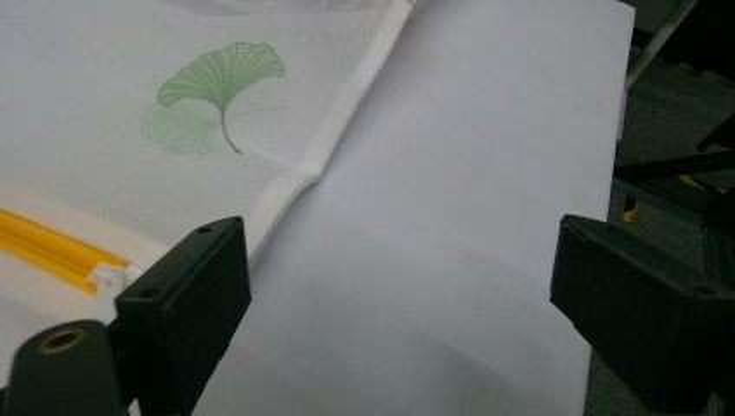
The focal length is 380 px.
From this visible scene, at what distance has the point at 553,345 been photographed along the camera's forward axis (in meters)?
0.139

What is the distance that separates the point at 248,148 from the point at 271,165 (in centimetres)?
1.4

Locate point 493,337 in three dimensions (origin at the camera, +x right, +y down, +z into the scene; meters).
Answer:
(0.046, 0.047, 0.137)

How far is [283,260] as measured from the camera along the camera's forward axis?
13.9 cm

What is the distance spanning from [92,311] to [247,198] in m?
0.062

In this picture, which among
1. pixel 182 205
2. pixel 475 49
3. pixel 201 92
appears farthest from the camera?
pixel 475 49

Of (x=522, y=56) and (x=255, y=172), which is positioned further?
(x=522, y=56)

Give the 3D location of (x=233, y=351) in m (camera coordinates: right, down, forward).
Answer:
(-0.042, 0.045, 0.118)

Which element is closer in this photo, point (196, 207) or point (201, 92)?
point (196, 207)

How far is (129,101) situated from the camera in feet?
0.562

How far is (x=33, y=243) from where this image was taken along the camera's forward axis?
12.4cm

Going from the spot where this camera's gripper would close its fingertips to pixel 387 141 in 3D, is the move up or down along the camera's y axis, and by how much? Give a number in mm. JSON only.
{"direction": "up", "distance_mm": 40}

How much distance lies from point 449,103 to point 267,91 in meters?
0.101

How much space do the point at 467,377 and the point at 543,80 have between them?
0.205 m

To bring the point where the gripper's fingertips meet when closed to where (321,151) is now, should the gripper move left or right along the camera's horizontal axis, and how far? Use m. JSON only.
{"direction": "left", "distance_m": 0.029}

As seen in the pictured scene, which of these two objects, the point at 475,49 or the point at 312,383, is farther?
the point at 475,49

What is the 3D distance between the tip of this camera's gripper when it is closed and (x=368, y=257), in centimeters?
3.8

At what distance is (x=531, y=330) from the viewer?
141 millimetres

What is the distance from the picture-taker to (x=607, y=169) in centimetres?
20.9

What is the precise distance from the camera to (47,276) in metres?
0.121

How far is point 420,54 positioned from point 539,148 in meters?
0.096

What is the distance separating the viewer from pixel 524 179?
0.190m

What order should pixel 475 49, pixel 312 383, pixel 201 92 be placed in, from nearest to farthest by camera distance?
pixel 312 383, pixel 201 92, pixel 475 49

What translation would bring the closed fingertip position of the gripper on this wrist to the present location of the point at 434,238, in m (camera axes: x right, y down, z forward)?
(0.019, 0.006, 0.046)

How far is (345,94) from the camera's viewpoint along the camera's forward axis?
18.4 cm

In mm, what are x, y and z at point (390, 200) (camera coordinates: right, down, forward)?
(11, -3, 166)

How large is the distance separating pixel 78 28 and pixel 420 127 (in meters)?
0.185
